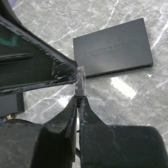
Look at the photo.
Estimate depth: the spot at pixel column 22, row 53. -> 9.7 cm
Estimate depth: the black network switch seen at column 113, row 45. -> 28.5 cm
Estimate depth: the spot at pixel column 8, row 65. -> 9.7 cm
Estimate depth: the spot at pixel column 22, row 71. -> 9.9 cm
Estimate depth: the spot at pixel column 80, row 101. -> 12.6 cm
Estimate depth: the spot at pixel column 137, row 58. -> 26.2 cm
